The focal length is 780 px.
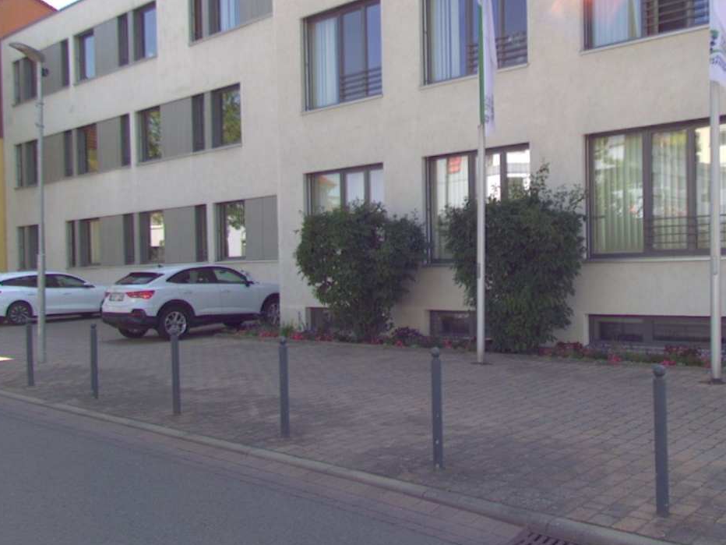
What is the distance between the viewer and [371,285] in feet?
44.0

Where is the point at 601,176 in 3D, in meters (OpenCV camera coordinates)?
(3.92, -1.52, 12.43)

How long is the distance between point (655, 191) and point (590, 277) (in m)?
1.62

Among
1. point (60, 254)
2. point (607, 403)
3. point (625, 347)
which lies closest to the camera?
point (607, 403)

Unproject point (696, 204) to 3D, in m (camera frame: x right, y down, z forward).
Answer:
(4.90, -0.97, 11.04)

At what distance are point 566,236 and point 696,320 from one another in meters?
2.25

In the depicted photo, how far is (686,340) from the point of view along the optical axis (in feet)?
41.0

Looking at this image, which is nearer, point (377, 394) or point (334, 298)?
point (377, 394)

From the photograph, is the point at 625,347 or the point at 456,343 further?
the point at 456,343

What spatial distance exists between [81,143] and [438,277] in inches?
782

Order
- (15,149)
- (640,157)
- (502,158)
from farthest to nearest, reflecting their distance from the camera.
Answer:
(15,149)
(502,158)
(640,157)

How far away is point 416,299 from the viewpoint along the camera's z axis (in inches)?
573

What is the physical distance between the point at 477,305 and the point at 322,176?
620cm

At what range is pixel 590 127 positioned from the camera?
1199 cm

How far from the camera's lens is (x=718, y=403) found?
25.7ft

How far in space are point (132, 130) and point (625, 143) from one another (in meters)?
18.8

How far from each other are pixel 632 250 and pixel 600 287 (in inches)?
34.5

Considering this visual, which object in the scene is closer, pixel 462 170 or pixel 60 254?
pixel 462 170

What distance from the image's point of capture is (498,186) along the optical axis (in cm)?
1114

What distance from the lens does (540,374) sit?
9.91m

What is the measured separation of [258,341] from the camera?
15424 millimetres

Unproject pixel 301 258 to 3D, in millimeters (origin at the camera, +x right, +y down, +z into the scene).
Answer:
(-1049, -247, 13964)

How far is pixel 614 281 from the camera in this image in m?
11.8
